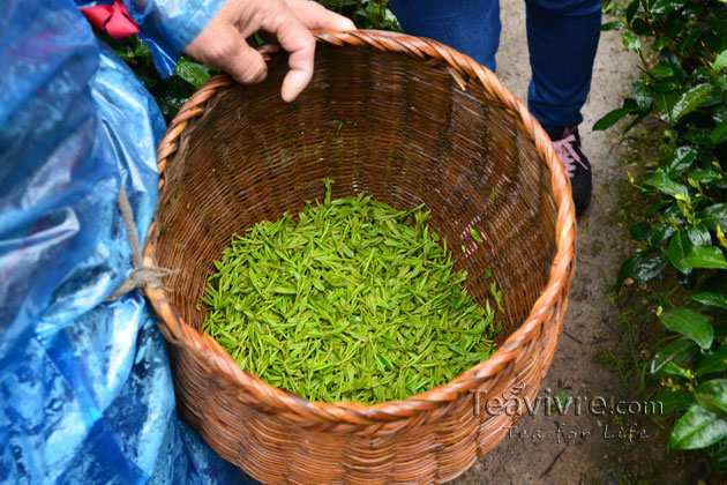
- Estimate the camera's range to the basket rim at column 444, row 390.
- 705 mm.
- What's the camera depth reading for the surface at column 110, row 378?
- 721 mm.
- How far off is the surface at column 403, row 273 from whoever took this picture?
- 1004 mm.
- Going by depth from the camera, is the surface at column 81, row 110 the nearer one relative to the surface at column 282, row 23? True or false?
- True.
